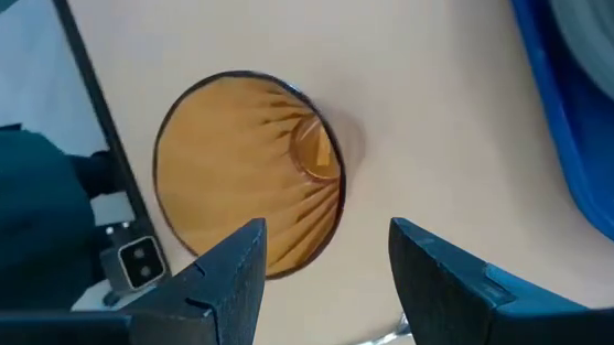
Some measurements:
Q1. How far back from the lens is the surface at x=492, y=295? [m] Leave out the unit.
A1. 0.063

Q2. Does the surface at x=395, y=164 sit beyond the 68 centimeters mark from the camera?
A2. No.

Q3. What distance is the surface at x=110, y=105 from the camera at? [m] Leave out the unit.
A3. 0.361

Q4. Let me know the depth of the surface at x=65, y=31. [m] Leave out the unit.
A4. 0.364

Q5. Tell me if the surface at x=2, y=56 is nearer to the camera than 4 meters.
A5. Yes.

